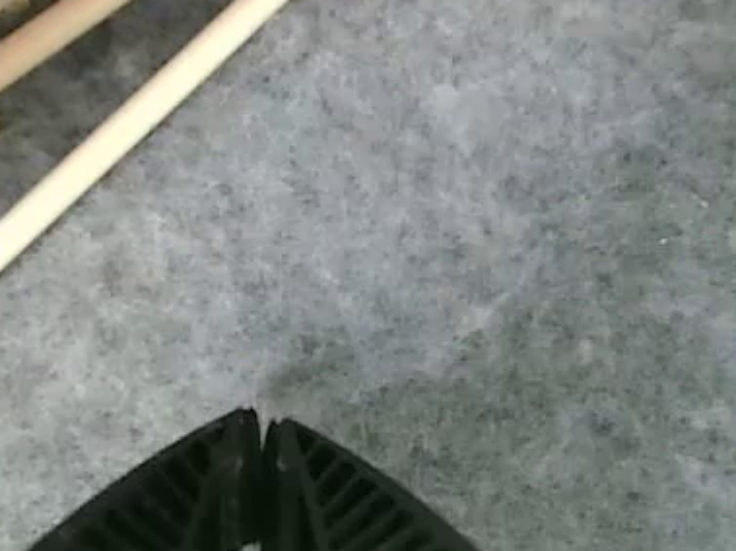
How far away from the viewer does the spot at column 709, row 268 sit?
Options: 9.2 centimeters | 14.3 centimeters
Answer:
14.3 centimeters
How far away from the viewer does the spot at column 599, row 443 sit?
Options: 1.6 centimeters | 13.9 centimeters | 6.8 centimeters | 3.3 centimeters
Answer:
13.9 centimeters
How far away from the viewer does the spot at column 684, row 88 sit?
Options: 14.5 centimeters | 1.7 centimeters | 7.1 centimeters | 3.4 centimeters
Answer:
14.5 centimeters
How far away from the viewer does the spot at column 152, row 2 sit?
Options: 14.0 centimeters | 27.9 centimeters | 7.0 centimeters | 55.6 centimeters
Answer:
14.0 centimeters
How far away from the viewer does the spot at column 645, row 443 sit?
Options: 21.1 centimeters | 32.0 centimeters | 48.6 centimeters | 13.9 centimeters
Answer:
13.9 centimeters
